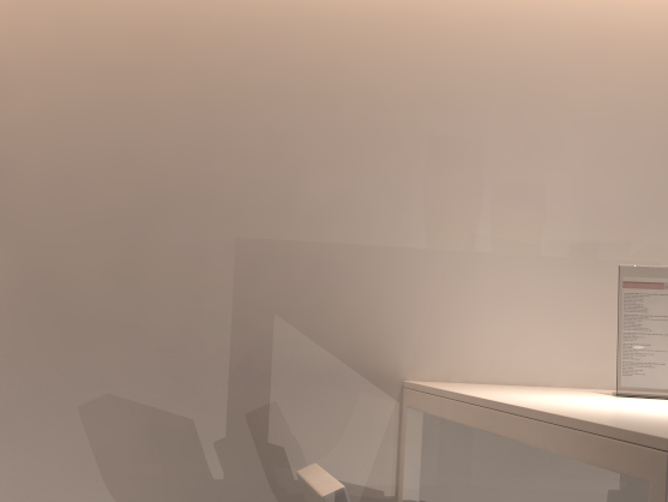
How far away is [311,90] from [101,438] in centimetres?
110

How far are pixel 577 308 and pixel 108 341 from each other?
4.32 feet

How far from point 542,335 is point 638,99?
2.39 ft

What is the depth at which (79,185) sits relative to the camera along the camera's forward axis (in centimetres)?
282

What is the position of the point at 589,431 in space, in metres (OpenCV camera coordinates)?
(0.41, 0.29, 1.73)

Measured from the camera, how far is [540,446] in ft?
6.33

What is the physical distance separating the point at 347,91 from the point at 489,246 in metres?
0.59

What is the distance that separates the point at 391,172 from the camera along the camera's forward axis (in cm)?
298

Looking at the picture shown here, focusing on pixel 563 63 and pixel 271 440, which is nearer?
pixel 271 440

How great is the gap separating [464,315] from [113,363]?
979 millimetres

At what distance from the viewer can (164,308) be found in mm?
2843

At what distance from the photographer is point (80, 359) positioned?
2.79 metres

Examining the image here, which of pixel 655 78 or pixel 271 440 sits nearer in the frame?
pixel 271 440

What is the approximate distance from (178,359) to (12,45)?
94 cm

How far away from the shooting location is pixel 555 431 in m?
1.86

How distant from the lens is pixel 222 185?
9.49ft

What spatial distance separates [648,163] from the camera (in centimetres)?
312

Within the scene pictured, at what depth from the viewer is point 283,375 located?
289cm

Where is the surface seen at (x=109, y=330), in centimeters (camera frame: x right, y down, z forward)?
(-60, 21, 281)

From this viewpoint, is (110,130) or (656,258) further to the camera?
(656,258)

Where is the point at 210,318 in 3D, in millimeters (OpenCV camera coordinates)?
(-335, 184, 2864)
